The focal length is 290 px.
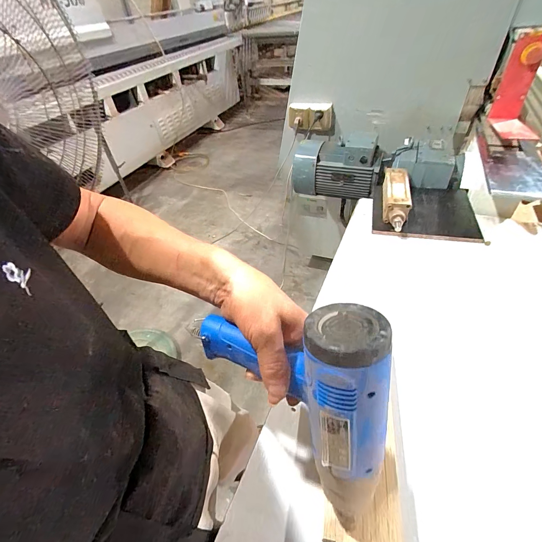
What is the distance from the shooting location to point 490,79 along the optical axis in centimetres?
93.9

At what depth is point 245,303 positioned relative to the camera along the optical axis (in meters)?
0.27

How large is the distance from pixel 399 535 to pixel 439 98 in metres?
1.21

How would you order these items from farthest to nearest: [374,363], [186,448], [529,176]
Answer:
[529,176] → [186,448] → [374,363]

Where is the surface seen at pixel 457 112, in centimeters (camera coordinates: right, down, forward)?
(65.8, -55.8, 103.3)

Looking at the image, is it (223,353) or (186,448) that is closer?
(223,353)

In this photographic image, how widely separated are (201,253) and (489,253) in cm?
77.7

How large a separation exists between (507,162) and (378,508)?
2.962 feet

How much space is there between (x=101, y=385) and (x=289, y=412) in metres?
0.34

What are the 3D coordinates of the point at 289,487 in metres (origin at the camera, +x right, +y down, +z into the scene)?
(0.028, 0.315, 0.427)

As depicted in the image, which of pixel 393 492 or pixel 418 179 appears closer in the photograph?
pixel 393 492

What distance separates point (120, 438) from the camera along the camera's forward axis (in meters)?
0.27

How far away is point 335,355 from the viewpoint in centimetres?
21.0

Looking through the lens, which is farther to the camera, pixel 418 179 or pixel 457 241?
pixel 418 179

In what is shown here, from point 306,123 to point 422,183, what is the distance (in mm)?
540

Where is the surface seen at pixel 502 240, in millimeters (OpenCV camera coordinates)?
(612, -82, 774)

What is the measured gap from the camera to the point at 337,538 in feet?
1.14

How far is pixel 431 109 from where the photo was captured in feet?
3.47

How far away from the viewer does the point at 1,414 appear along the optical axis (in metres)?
0.16

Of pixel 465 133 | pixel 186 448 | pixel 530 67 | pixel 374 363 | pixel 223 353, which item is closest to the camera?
pixel 374 363

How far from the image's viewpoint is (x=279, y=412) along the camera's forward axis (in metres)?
0.51

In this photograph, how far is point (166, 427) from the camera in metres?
0.34

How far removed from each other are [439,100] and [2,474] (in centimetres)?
133.2
